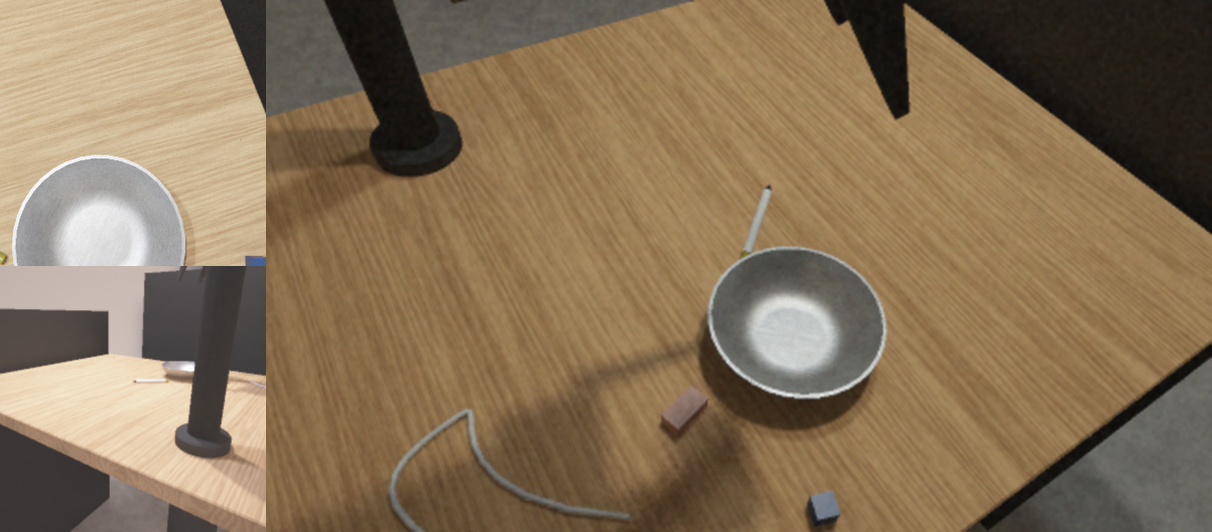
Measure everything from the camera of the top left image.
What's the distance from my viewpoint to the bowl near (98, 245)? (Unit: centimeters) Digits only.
40.4
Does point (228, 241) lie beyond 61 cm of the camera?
No
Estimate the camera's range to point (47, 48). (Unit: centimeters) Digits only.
43.9
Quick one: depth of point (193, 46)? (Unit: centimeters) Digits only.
45.3
